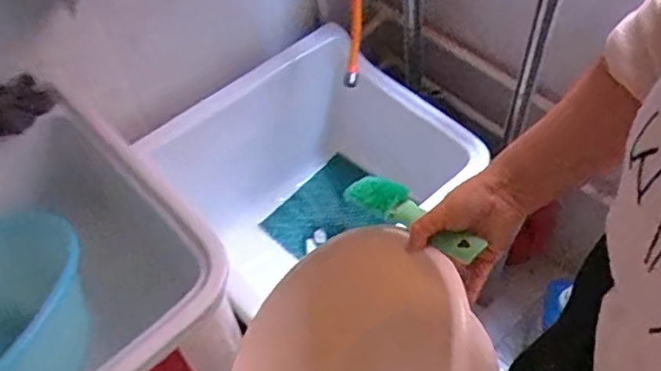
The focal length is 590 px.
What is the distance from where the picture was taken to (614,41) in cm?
45.6

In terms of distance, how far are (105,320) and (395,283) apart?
0.454 m

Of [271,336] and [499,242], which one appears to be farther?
[271,336]

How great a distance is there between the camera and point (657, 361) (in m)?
0.279

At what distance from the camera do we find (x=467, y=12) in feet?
4.031

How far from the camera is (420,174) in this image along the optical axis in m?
1.431

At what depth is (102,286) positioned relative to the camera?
2.827ft

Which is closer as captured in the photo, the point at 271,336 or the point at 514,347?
the point at 271,336

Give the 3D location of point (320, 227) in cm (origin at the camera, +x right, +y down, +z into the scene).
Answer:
(-2.0, 8.6, 122.4)

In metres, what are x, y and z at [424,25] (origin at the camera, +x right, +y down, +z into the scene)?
(0.184, -0.312, 1.158)

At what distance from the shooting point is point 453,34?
123.4 centimetres

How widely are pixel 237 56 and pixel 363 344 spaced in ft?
2.083

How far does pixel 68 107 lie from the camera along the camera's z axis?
33.08 inches

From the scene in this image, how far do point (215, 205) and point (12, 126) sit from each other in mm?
429

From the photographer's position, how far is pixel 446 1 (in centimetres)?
116.8

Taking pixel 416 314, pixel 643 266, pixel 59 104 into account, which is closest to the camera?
pixel 643 266

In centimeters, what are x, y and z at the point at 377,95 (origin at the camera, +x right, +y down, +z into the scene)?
(10.2, -19.9, 130.4)

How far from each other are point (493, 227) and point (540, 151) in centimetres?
7.8

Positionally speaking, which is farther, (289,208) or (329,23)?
(289,208)

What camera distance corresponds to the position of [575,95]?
0.496 meters

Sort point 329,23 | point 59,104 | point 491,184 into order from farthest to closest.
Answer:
point 329,23, point 59,104, point 491,184

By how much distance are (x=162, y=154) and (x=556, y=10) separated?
26.11 inches

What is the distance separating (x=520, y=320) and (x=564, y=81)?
56.5cm
